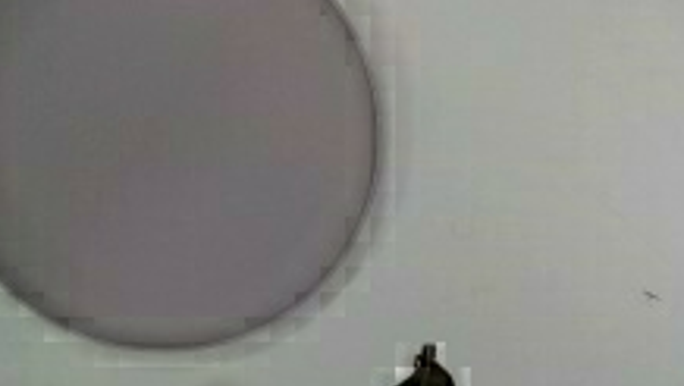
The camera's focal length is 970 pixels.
Operator: What's the camera's distance to the round lilac plate at (155, 127), in meters? Don't guess: give "none" if it isn't shown.
Robot: 0.493 m
